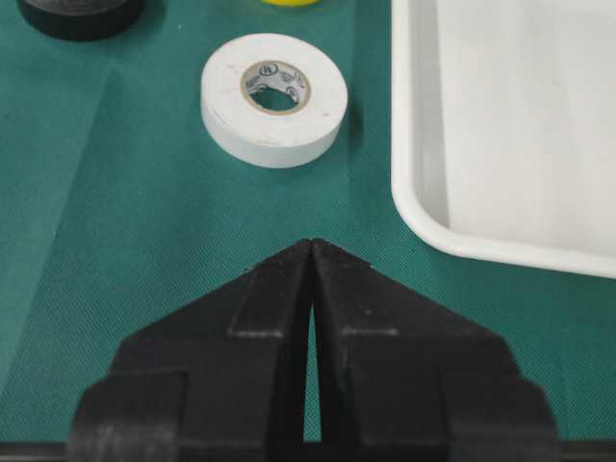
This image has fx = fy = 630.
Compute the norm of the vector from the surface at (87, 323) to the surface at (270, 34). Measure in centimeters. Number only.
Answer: 17.8
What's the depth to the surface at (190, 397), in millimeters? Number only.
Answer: 71
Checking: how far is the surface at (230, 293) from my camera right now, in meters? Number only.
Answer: 0.106
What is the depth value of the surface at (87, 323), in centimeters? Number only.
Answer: 26.3
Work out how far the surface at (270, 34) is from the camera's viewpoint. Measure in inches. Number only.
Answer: 13.2
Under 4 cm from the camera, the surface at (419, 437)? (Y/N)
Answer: N.
